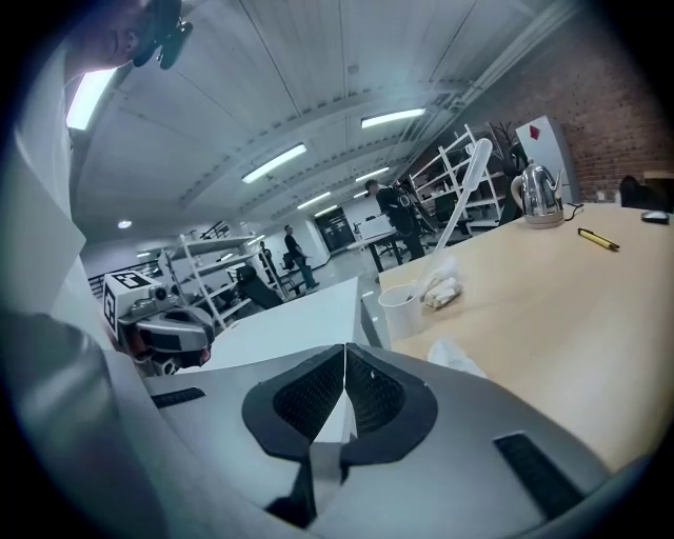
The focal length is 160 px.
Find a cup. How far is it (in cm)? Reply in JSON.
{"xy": [398, 305], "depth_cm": 23.1}
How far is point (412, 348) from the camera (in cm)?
22.3
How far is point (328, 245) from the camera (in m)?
5.799
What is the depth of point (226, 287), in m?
2.263
